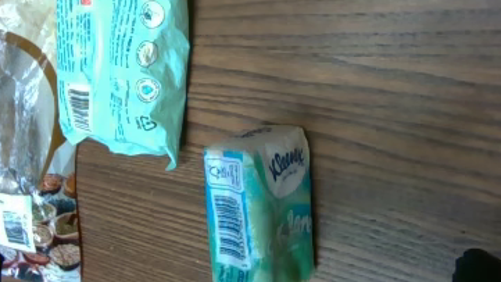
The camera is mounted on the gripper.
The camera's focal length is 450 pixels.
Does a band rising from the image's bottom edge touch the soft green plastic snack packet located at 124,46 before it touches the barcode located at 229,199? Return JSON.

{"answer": "no"}

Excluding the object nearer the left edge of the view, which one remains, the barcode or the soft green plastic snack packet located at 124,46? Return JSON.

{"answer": "the barcode"}

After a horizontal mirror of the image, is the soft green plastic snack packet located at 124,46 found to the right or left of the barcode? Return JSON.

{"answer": "right"}

